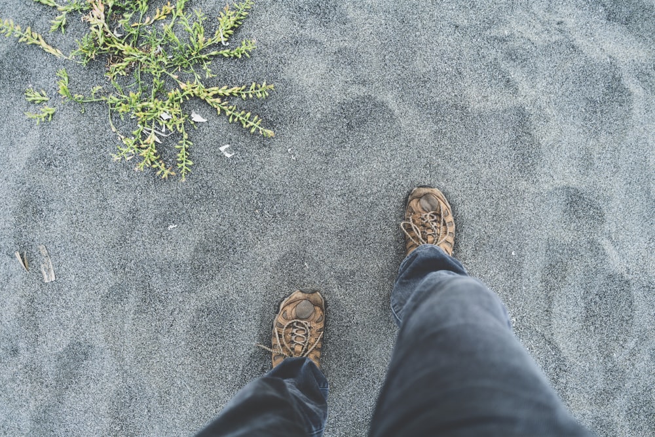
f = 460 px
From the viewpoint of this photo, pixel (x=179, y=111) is 0.958 m away.
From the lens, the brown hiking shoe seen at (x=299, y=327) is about 0.946 m away.
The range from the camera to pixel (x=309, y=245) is 0.966 m.
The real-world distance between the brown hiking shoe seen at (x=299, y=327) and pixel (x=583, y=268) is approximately 0.607 m.
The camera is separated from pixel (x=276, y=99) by 0.981 m.
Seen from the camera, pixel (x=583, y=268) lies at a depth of 0.963 m.
